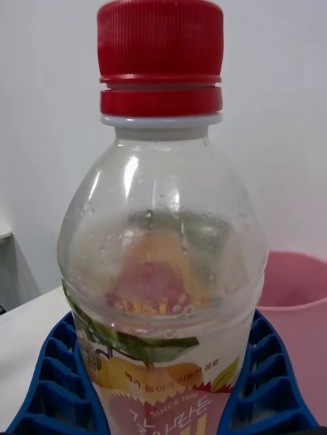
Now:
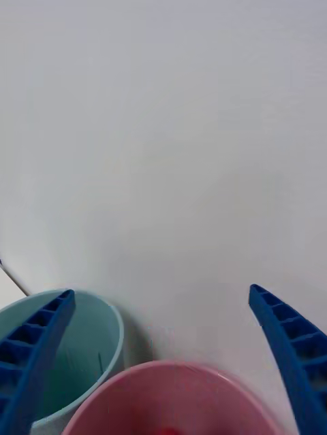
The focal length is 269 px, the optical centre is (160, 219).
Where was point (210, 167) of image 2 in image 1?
[256, 141]
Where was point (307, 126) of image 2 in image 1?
[294, 112]
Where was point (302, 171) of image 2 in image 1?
[296, 130]
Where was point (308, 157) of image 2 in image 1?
[298, 123]
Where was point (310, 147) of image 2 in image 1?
[297, 119]
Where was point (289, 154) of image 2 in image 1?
[290, 125]
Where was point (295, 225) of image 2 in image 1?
[299, 153]
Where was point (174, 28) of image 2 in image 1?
[230, 88]
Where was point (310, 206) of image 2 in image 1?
[303, 143]
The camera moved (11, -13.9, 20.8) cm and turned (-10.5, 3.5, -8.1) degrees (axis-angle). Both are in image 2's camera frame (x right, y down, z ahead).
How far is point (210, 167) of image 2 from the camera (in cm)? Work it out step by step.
Same point in image 1: (256, 141)
Lens distortion: small
Without the rotation = (256, 141) rotated by (10.5, -3.5, 8.1) degrees = (258, 101)
Shift in y = 101 - 167 = -66 px
Pixels from centre = 101 - 219 = -118 px
Depth = (focal length * move down - pixels from centre * move ahead) / shift = (269 * (-13.9) - (-118) * 20.8) / (-66) = (-3739.1 - (-2454.4)) / (-66) = -1284.7 / (-66) = 19.5 cm
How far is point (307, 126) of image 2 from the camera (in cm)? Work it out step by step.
Same point in image 1: (294, 112)
Lens distortion: small
Without the rotation = (294, 112) rotated by (10.5, -3.5, 8.1) degrees = (303, 75)
Shift in y = 75 - 126 = -51 px
Pixels from centre = 75 - 219 = -144 px
Depth = (focal length * move down - pixels from centre * move ahead) / shift = (269 * (-13.9) - (-144) * 20.8) / (-51) = (-3739.1 - (-2995.2)) / (-51) = -743.9 / (-51) = 14.6 cm
